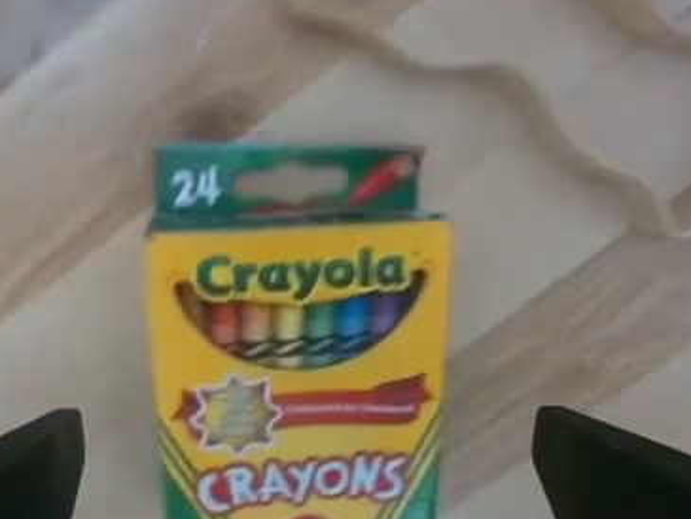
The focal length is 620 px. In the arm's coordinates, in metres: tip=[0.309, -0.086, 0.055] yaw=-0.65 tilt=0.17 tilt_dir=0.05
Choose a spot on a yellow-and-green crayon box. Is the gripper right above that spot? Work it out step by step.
Yellow-and-green crayon box: at (298, 366)
Going straight down, the gripper lands at: (285, 372)
Gap right in the picture ≈ 0.003 m
Gap up in the picture ≈ 0.001 m
Picture right, in the arm's axes = (cos(yaw), sin(yaw)) = (cos(-0.65), sin(-0.65)) = (0.796, -0.605)
Picture up, in the arm's axes = (-sin(yaw), cos(yaw)) = (0.605, 0.796)
Move = gap right × picture right + gap up × picture up = 0.003 × (0.796, -0.605) + 0.001 × (0.605, 0.796) = (0.003, -0.001) m
Goal = tip + move = (0.309, -0.086) + (0.003, -0.001) = (0.312, -0.087) m
Length of the move = √(0.003² + (-0.001)²) = 0.003 m
Lined up (within 0.02 m)? 0.003 < 0.02, so yes
